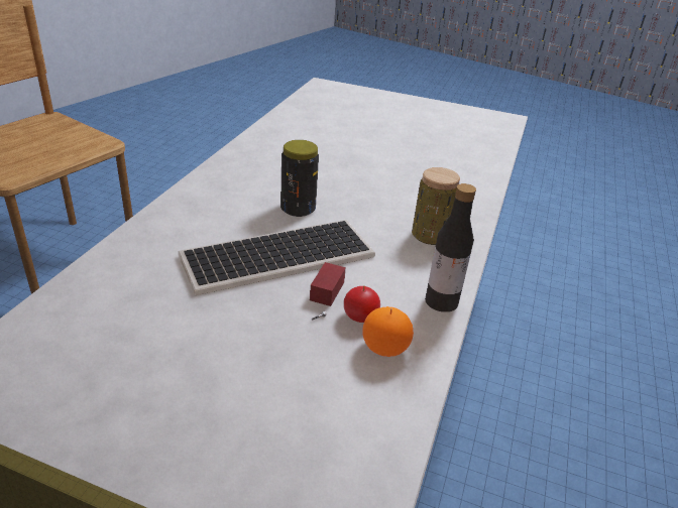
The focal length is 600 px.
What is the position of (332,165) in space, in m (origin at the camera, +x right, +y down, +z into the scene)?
(-0.017, -0.221, 1.503)

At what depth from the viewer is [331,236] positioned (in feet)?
3.955

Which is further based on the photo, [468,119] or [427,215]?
[468,119]

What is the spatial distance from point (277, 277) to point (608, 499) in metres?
1.046

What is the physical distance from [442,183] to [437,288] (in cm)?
22.7

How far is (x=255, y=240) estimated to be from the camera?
1174mm

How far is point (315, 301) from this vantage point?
1057mm

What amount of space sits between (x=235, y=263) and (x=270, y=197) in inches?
11.39

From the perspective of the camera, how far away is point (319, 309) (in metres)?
1.042

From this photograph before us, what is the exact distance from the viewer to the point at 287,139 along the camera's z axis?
161.4cm

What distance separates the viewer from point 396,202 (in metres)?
1.374

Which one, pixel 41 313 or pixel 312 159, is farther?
pixel 312 159

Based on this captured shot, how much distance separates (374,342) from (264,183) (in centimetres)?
60.8

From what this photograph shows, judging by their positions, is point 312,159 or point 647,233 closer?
point 312,159

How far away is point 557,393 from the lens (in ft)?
5.887

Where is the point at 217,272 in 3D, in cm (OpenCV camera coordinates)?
(-22.0, 3.4, 107.9)

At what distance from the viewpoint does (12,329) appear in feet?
3.098
